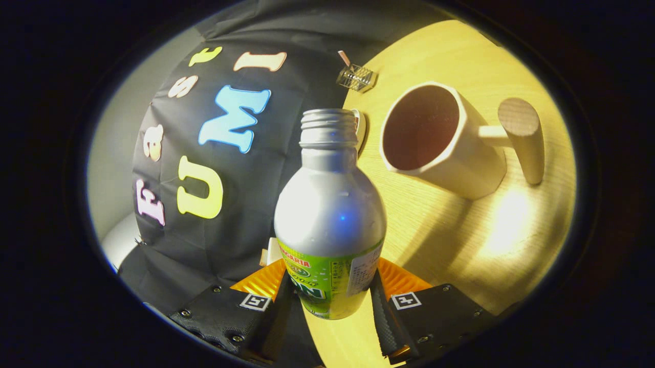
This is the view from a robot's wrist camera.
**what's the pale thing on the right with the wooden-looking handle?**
a mug

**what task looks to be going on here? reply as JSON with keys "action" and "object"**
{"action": "gripping", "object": "silver bottle with a green label"}

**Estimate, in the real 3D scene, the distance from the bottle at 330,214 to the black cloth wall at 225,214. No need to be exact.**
32 in.

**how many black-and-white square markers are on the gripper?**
There are two markers on the gripper.

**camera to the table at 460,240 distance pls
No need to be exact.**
6 in.

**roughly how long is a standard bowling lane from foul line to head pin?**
about 18 m (60 ft)

